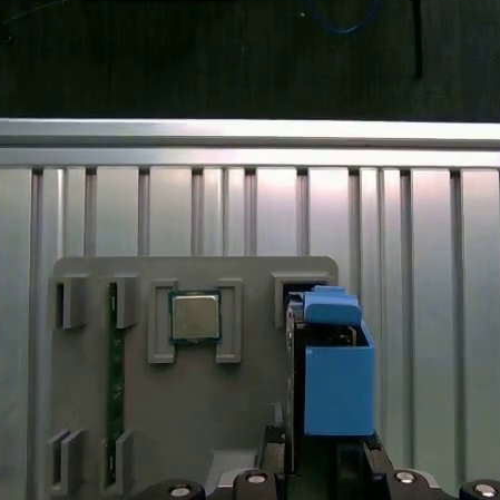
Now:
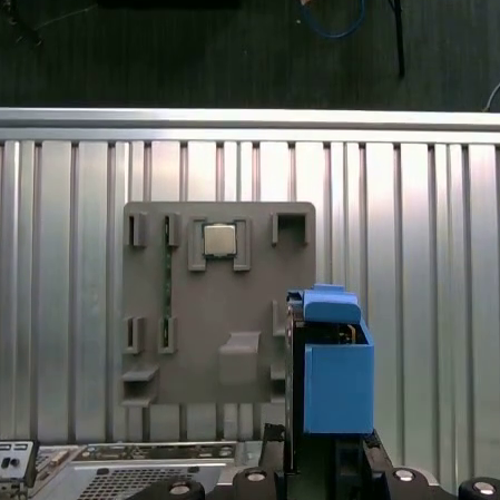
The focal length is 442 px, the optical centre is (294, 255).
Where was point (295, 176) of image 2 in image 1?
[308, 218]
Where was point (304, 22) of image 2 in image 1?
[309, 15]
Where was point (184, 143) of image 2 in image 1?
[144, 169]
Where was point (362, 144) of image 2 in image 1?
[405, 170]
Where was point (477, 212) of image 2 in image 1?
out of view
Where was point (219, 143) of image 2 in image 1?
[197, 169]
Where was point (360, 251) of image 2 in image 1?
[402, 327]
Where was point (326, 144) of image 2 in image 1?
[353, 170]
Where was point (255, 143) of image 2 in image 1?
[249, 169]
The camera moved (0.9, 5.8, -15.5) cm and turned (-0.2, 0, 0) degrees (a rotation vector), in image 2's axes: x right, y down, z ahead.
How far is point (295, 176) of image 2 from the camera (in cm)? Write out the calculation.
Same point in image 1: (308, 218)
Lens distortion: small
With the camera's turn undone = (308, 218) rotated by (0.2, 0, 0) degrees = (308, 216)
Parallax in y = 216 - 176 = 40 px
Pixels from centre = 216 - 255 = -39 px
Depth = (focal length × move down - pixels from centre × move ahead) / parallax = (442 × 5.8 - (-39) × (-15.5)) / 40 = (2563.6 - 604.5) / 40 = 1959.1 / 40 = 49.0 cm
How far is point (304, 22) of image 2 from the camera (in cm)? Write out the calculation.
Same point in image 1: (309, 15)
Lens distortion: small
With the camera's turn undone = (309, 15) rotated by (0.2, 0, 0) degrees = (309, 13)
Parallax in y = 13 - 22 = -9 px, too small to triangulate
Depth by eye ≈ 134.6 cm
